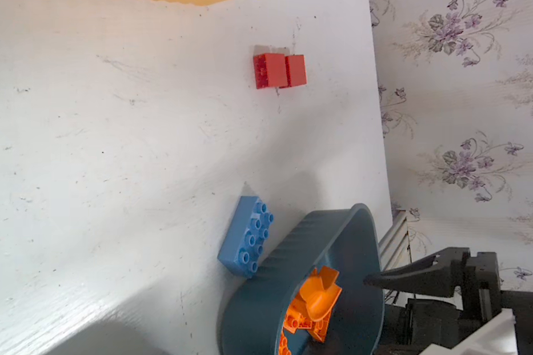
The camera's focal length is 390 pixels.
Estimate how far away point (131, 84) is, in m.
0.273
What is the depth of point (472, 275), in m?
0.299
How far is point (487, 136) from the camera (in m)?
0.690
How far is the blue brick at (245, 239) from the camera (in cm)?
33.4
